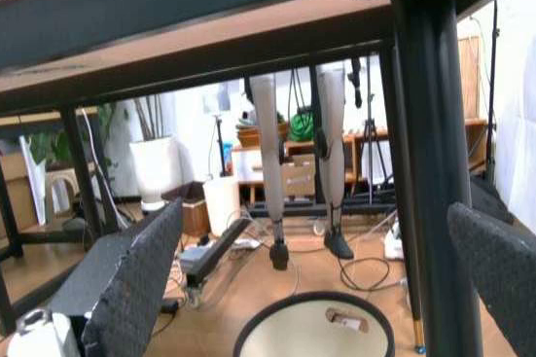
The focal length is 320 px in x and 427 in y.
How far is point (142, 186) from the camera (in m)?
2.683
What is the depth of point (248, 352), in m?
0.483
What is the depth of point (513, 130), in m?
1.614
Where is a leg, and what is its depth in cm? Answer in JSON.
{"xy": [423, 3], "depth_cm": 21.4}
